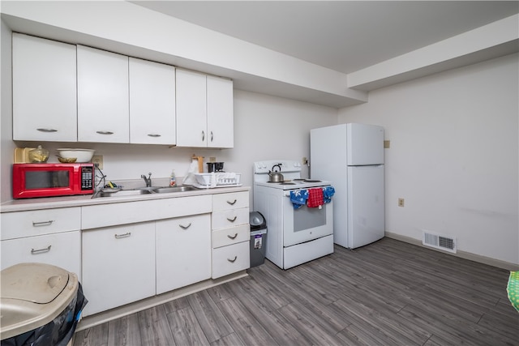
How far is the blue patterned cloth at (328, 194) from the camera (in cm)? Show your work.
Opposite edges: (328, 186), (328, 203)
Physical size ≈ 20.7 cm
Size in the image = 203 − 186 = 17 px
Focal length ≈ 210 px
Depth = focal length × physical size ÷ size in the image = 210 × 20.7 ÷ 17 = 255.7 cm
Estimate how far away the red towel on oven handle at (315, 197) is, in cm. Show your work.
Opposite edges: (315, 187), (315, 207)
Physical size ≈ 23.4 cm
Size in the image = 207 − 187 = 20 px
Depth = focal length × physical size ÷ size in the image = 210 × 23.4 ÷ 20 = 245.7 cm
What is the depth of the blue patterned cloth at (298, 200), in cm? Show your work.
Opposite edges: (298, 189), (298, 208)
Physical size ≈ 21.1 cm
Size in the image = 208 − 189 = 19 px
Depth = focal length × physical size ÷ size in the image = 210 × 21.1 ÷ 19 = 233.2 cm
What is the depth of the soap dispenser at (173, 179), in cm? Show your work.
Opposite edges: (172, 169), (172, 186)
Physical size ≈ 19.3 cm
Size in the image = 186 − 169 = 17 px
Depth = focal length × physical size ÷ size in the image = 210 × 19.3 ÷ 17 = 238.4 cm
